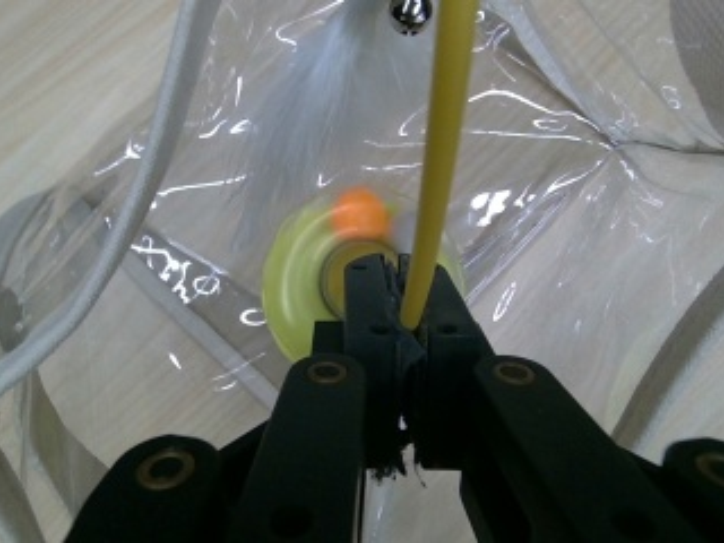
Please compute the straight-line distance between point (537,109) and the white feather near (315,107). 12.5cm
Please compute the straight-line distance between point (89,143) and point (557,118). 26.4cm
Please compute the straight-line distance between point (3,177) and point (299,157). 16.6cm
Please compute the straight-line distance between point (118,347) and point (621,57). 32.8cm
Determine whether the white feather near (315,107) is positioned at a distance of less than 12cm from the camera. No
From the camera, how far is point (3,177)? 26.7cm
